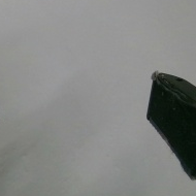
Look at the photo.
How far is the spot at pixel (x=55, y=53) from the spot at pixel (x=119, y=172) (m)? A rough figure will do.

0.11 meters

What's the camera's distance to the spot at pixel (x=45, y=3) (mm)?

210 millimeters

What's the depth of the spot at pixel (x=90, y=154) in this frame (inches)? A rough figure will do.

6 inches

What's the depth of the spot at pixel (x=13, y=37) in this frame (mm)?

179 millimeters

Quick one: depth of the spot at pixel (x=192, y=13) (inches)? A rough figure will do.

11 inches

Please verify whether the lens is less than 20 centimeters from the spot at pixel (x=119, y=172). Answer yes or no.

yes

